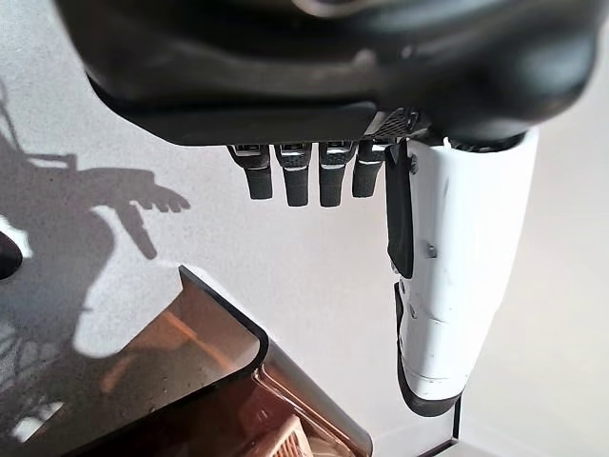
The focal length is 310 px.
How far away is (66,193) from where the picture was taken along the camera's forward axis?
1.374 feet

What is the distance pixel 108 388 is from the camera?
1.537 ft

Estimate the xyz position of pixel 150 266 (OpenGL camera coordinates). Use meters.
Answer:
(-0.267, -0.067, -0.502)

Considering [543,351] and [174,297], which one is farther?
[543,351]

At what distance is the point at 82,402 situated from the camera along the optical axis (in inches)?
17.53

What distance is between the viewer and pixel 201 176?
0.550 m

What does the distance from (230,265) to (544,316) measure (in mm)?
1031

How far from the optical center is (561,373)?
39.84 inches

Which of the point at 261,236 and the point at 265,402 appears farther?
the point at 261,236

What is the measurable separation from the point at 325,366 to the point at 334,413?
50.3 centimetres

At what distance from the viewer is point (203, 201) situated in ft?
1.826

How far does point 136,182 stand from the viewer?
47.9cm

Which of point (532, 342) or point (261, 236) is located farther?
point (532, 342)

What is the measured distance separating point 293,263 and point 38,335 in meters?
0.451

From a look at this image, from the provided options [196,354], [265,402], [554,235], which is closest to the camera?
[265,402]

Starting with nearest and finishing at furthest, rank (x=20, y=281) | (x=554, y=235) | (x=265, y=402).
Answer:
(x=265, y=402)
(x=20, y=281)
(x=554, y=235)

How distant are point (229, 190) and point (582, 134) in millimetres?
936

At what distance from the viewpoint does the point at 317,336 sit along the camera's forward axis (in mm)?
794

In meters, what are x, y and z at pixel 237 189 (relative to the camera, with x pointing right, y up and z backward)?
(-0.151, 0.069, -0.604)

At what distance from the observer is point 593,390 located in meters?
0.959

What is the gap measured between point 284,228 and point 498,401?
1.131 m

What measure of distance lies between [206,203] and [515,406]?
4.319ft

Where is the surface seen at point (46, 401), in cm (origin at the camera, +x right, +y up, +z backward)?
(-36.6, -24.1, -41.5)
